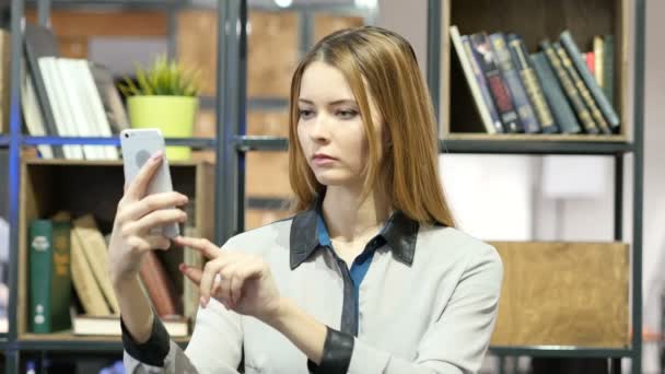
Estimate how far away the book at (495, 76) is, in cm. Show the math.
Edge pixels: (476, 33), (516, 132)
True size ≈ 27.6 cm
Size in the image = √((516 - 476)² + (132 - 33)²) = 107 px
Focal length ≈ 920 px
Depth = focal length × true size / size in the image = 920 × 27.6 / 107 = 237.3 cm
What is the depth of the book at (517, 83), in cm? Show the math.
Edge pixels: (494, 33), (533, 133)
True size ≈ 27.7 cm
Size in the image = √((533 - 494)² + (133 - 33)²) = 107 px
Depth = focal length × true size / size in the image = 920 × 27.7 / 107 = 238.2 cm
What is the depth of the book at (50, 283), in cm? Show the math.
Edge pixels: (50, 219), (49, 332)
True size ≈ 29.4 cm
Size in the image = √((50 - 49)² + (332 - 219)²) = 113 px
Depth = focal length × true size / size in the image = 920 × 29.4 / 113 = 239.4 cm
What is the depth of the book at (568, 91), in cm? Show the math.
Edge pixels: (543, 41), (593, 133)
True size ≈ 27.2 cm
Size in the image = √((593 - 543)² + (133 - 41)²) = 105 px
Depth = focal length × true size / size in the image = 920 × 27.2 / 105 = 238.3 cm
